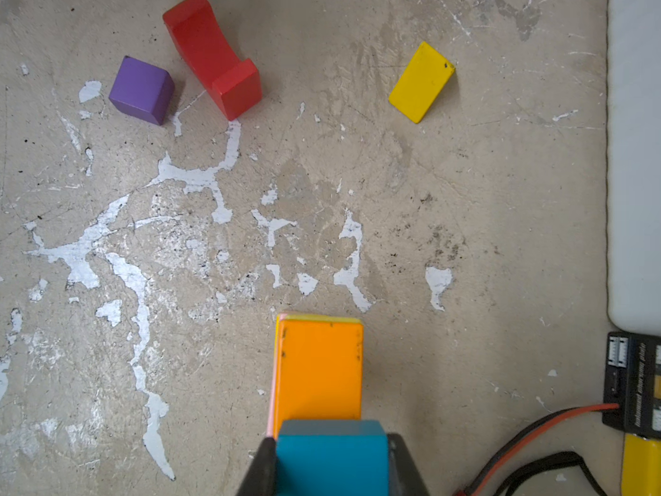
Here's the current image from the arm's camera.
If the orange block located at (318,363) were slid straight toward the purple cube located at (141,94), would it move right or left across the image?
Left
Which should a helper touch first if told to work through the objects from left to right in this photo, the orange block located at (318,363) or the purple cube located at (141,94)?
The purple cube
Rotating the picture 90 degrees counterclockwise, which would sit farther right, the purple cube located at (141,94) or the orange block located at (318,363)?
The orange block
